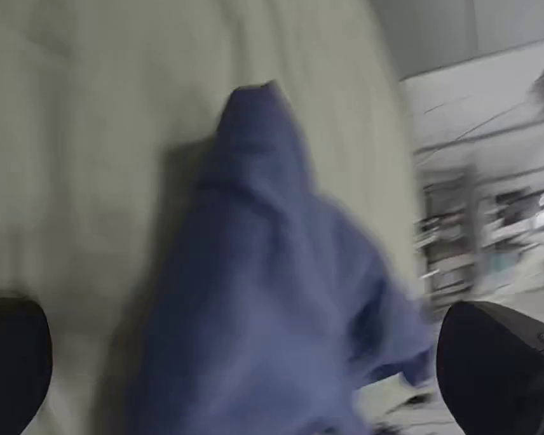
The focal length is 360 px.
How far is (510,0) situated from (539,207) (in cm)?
197.5

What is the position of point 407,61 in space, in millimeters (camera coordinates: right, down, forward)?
(791, -853, 1828)

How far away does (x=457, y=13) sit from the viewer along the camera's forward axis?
1454 mm

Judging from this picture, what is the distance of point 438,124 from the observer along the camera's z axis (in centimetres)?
246.9

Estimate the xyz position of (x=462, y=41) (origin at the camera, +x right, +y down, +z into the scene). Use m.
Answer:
(1.067, -0.900, 1.635)

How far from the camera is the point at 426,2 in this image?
1.42 meters

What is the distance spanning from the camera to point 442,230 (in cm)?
279.6

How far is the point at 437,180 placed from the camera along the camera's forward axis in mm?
2757

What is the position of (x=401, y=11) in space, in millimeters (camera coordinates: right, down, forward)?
(658, -970, 1484)

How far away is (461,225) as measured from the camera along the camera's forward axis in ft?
8.95

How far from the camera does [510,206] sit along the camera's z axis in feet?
8.92

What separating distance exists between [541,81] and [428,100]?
94.5cm

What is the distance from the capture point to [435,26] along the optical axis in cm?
156.1

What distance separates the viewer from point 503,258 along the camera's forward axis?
266.1 centimetres
